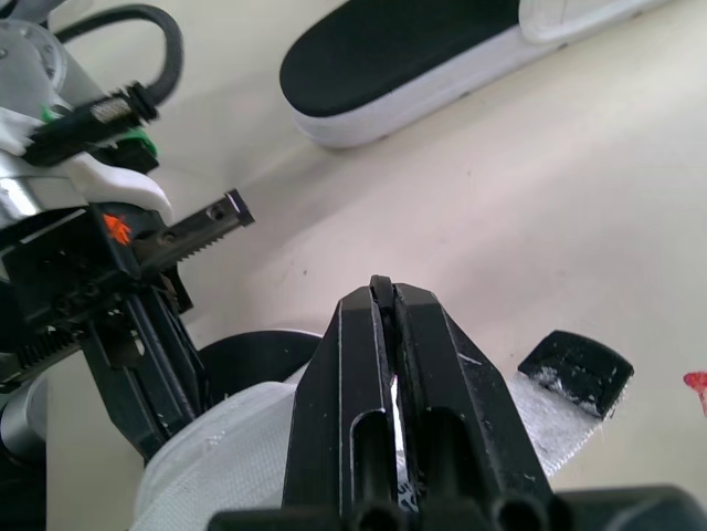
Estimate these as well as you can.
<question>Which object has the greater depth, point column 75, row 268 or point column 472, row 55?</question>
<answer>Point column 472, row 55.</answer>
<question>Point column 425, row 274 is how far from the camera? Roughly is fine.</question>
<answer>~7 in.</answer>
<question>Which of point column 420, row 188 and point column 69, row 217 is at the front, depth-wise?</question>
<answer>Point column 69, row 217.</answer>
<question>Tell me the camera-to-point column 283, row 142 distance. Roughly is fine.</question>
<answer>~9 in.</answer>
